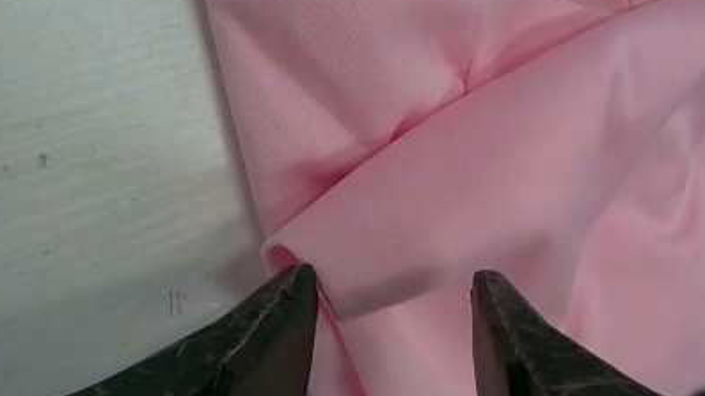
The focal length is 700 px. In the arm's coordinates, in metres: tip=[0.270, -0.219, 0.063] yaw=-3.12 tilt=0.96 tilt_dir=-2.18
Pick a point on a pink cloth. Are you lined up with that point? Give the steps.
Pink cloth: at (533, 77)
Where the gripper would land, going straight down: (350, 272)
Gap right in the image ≈ 0.061 m
Gap up in the image ≈ 0.045 m
Image right, in the arm's axes = (cos(yaw), sin(yaw)) = (cos(-3.12), sin(-3.12)) = (-1.000, -0.022)
Image up, in the arm's axes = (-sin(yaw), cos(yaw)) = (0.022, -1.000)
Move = gap right · image right + gap up · image up = 0.061 · (-1.000, -0.022) + 0.045 · (0.022, -1.000) = (-0.060, -0.046) m
Target = tip + move = (0.270, -0.219) + (-0.060, -0.046) = (0.210, -0.265) m
Distance to move = √((-0.060)² + (-0.046)²) = 0.076 m
Lined up (within 0.02 m)? 0.076 ≥ 0.02, so no
